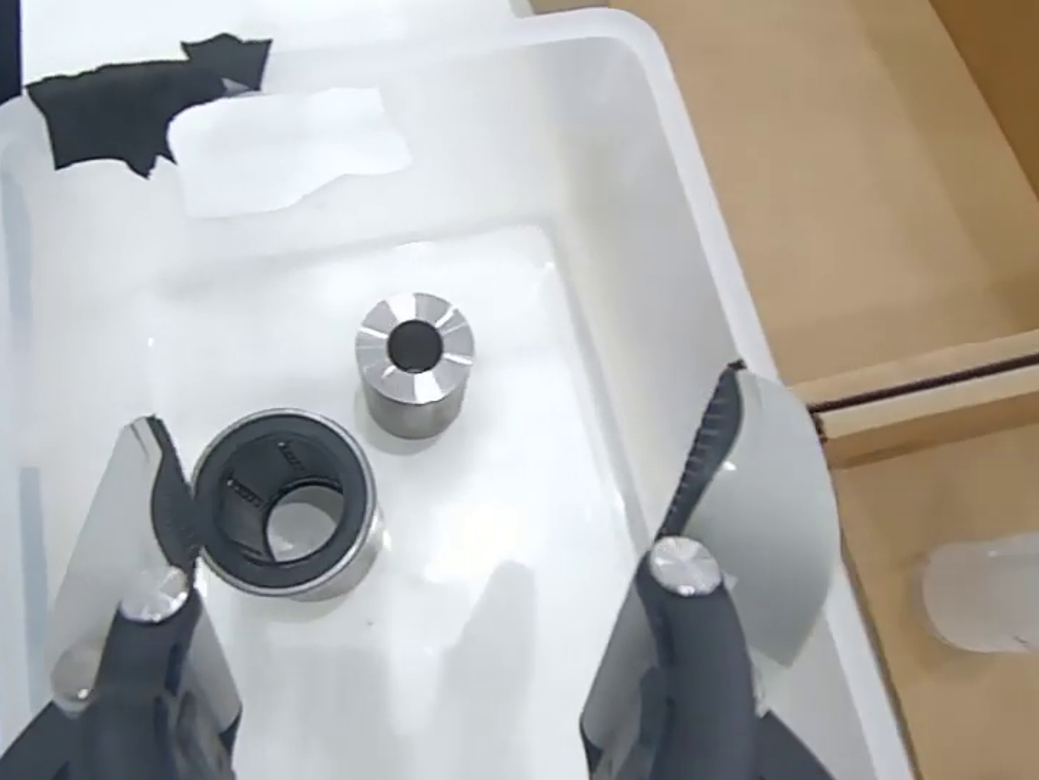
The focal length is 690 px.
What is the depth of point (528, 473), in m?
0.263
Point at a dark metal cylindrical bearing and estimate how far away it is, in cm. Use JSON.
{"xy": [274, 485], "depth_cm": 22.3}
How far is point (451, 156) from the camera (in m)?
0.241
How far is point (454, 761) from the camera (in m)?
0.236
